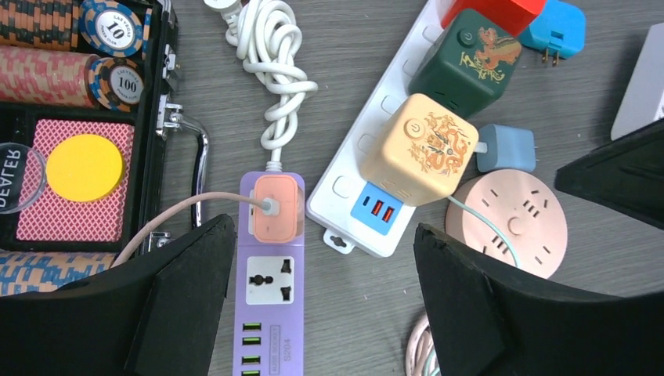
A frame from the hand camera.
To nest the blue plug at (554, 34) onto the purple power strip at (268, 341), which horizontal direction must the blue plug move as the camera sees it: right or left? Left.
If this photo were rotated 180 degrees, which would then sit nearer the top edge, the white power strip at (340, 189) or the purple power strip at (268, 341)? The purple power strip.
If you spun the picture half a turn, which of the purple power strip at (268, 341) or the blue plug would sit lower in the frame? The blue plug.
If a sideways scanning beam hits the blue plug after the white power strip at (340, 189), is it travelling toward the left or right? Right.
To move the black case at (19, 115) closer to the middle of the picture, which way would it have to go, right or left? Right.
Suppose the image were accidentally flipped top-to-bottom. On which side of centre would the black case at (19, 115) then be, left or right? Left.
